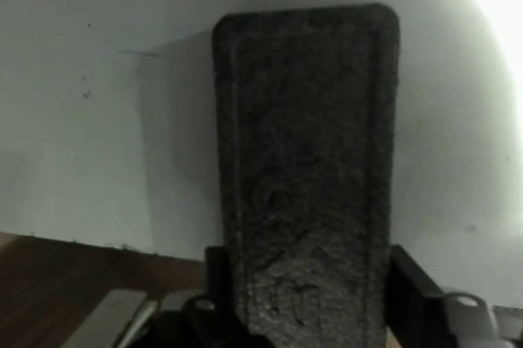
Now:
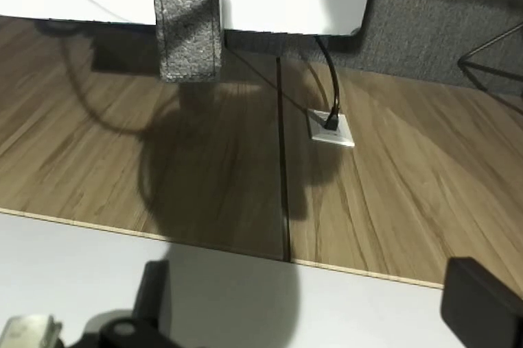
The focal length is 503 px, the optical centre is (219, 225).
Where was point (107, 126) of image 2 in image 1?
out of view
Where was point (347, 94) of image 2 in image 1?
hidden
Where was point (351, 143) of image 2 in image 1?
out of view
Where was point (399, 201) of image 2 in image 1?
out of view
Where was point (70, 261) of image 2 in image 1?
out of view
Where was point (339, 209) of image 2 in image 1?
out of view
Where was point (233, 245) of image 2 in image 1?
out of view
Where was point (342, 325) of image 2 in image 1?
out of view
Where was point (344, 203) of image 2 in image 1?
out of view
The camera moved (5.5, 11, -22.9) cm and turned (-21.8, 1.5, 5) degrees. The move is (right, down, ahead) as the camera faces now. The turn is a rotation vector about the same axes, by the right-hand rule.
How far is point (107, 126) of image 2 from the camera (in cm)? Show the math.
Match in image 1: out of view, so can't triangulate
Depth ≈ 86.5 cm
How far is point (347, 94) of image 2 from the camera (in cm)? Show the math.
Match in image 1: hidden, so can't triangulate
Depth ≈ 112.4 cm
